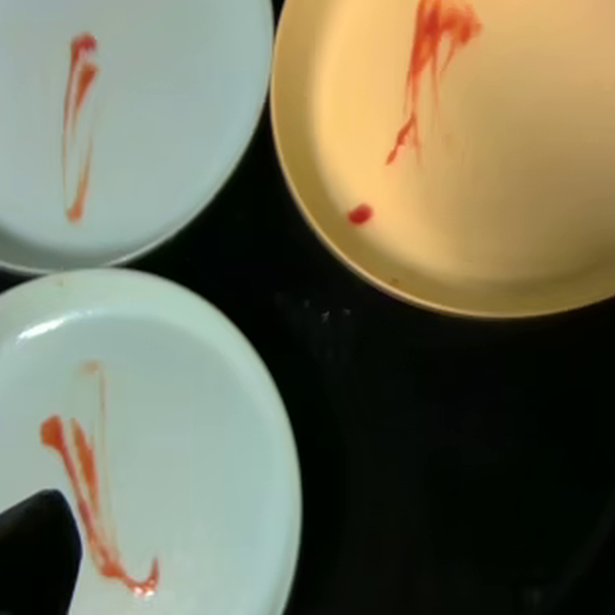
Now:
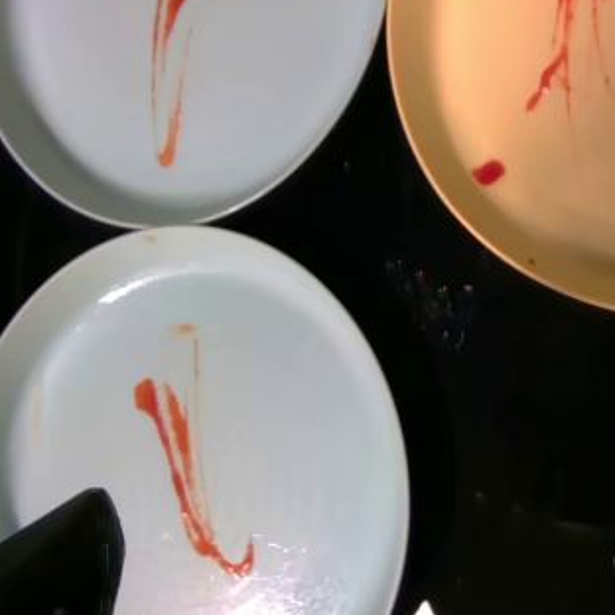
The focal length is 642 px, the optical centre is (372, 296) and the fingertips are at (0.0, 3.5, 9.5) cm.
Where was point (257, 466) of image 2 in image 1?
[161, 489]
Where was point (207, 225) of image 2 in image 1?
[115, 267]
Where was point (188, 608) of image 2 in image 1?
out of view
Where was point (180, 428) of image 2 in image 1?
[86, 460]
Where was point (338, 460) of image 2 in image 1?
[237, 478]
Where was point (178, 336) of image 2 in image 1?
[84, 374]
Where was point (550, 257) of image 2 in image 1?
[411, 276]
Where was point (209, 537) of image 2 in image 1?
[115, 560]
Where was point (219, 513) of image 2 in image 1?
[124, 538]
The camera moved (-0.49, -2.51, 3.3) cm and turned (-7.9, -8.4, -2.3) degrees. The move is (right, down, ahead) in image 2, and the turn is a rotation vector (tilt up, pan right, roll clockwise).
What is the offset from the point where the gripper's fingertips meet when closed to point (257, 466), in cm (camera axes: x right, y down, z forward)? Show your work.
In image 1: (161, 489)
Lens distortion: small
Without the rotation = (161, 489) rotated by (7.9, 8.4, 2.3) degrees = (261, 384)
Parallax in y = 384 − 466 = -82 px
Pixels from centre = 384 − 296 = 88 px
Depth = (focal length × move down − pixels from centre × move ahead) / parallax = (642 × (-2.51) − 88 × 3.3) / (-82) = (-1611.42 − 290.4) / (-82) = -1901.82 / (-82) = 23.2 cm
Right of the camera = (x − centre x) × depth / focal length = (257 − 372) × 23.2 / 642 = -4.2 cm
Down from the camera = (y − centre y) × depth / focal length = (466 − 296) × 23.2 / 642 = 6.1 cm
From the fingertips = (right, down, depth) − fingertips = (-4.2, 6.1, 23.2) − (0.0, 3.5, 9.5) = (-4.2, 2.6, 13.7) cm
Between the fingers? no
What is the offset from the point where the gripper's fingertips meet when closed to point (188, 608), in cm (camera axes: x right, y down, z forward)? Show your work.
In image 1: out of view, so can't triangulate
Depth ≈ 23.1 cm
Right of the camera = (x − centre x) × depth / focal length = (188 − 372) × 23.1 / 642 = -6.6 cm
Down from the camera = (y − centre y) × depth / focal length = (608 − 296) × 23.1 / 642 = 11.2 cm
From the fingertips = (right, down, depth) − fingertips = (-6.6, 11.2, 23.1) − (0.0, 3.5, 9.5) = (-6.6, 7.7, 13.6) cm
Between the fingers? no
